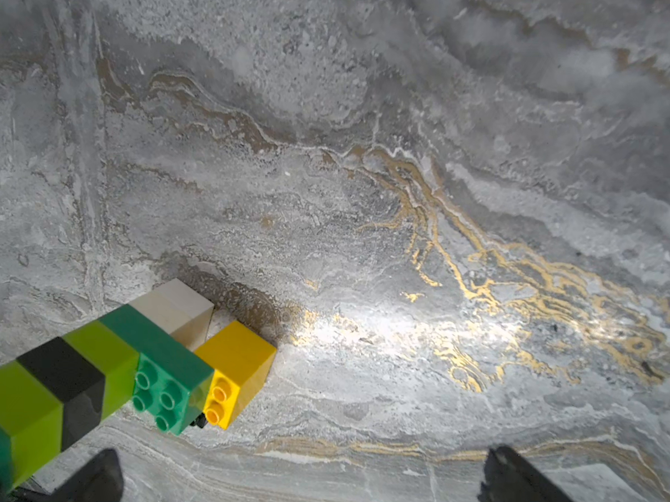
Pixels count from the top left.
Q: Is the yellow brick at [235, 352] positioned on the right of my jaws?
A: no
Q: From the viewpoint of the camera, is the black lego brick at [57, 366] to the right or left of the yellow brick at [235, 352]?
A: left
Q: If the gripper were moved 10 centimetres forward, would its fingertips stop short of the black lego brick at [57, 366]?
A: no
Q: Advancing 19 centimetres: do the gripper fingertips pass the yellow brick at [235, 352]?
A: yes
